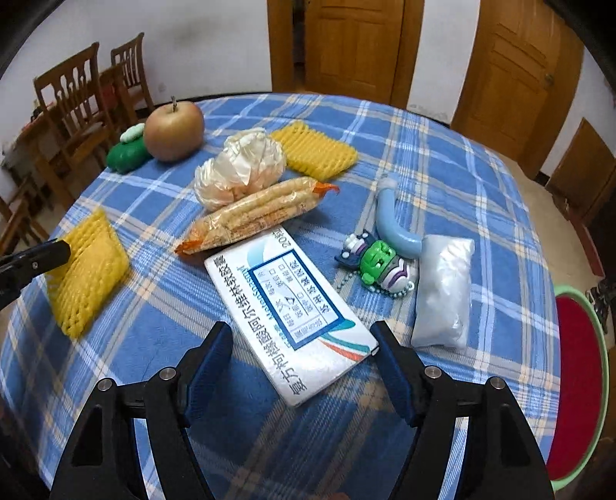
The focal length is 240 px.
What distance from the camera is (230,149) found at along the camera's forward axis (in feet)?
0.438

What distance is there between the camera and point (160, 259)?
145 mm

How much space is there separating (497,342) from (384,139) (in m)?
0.226

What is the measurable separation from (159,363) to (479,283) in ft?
0.697

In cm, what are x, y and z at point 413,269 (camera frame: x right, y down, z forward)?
(7.1, 0.4, 14.2)

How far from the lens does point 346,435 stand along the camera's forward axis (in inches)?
3.62

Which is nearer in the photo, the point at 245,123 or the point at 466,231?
the point at 466,231

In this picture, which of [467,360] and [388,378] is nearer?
[388,378]

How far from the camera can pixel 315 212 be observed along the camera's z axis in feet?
0.547

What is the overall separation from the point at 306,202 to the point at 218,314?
8.1 cm

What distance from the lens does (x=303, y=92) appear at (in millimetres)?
1711

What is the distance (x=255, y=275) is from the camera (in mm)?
118

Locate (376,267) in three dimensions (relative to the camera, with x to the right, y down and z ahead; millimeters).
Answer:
(40, 2, 126)

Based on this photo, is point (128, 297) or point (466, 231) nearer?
point (128, 297)

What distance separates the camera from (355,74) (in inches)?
54.75

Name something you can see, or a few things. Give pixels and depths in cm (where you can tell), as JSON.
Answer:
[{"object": "green flower-shaped box", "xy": [127, 152], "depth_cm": 19.9}, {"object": "apple", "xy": [173, 129], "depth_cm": 17.4}, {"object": "white medicine box", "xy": [293, 315], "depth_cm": 10.7}, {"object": "orange snack packet", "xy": [258, 215], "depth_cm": 12.3}, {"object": "red basin", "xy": [574, 384]}, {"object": "white pouch", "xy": [443, 292], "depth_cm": 10.5}]

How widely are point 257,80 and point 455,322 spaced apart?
76.05 inches

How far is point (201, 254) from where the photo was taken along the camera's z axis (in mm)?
147
